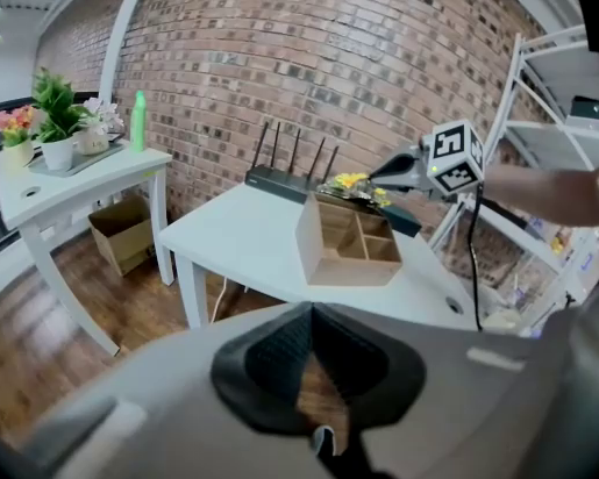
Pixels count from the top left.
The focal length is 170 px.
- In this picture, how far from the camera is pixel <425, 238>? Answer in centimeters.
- 82.5 centimeters.
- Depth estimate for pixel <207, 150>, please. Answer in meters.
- 0.756 meters.
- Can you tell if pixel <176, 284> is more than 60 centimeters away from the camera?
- Yep.
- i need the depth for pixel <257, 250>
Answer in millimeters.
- 340 millimeters.
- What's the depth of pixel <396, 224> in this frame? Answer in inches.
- 25.8 inches.
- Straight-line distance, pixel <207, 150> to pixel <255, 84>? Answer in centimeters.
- 40.0 centimeters.
